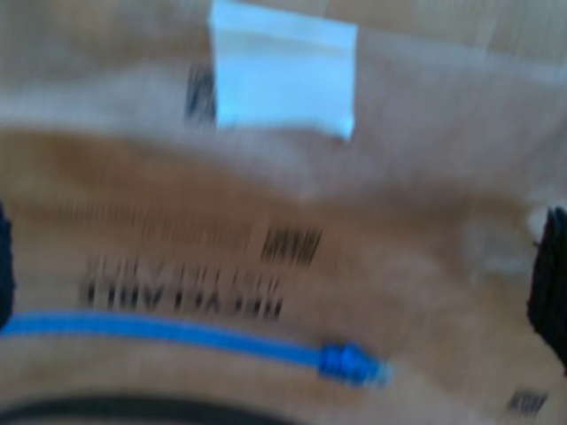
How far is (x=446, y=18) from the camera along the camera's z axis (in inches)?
10.39

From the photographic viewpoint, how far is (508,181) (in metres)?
0.299

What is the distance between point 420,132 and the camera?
284 millimetres

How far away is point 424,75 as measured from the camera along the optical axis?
0.896 ft

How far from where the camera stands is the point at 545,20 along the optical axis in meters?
0.269

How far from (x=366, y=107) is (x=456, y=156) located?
58 millimetres

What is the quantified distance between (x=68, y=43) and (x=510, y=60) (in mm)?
215

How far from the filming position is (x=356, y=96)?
0.273 m

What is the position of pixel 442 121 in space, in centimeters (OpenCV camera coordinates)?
(8.0, -4.7, 28.3)

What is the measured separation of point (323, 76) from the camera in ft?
0.880

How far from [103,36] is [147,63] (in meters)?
0.023

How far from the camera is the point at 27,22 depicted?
0.249 metres

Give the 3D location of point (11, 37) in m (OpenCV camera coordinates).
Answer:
(-0.128, -0.080, 0.251)

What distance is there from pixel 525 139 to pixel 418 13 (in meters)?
0.090

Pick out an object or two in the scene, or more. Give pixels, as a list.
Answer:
- cable (169, 332)
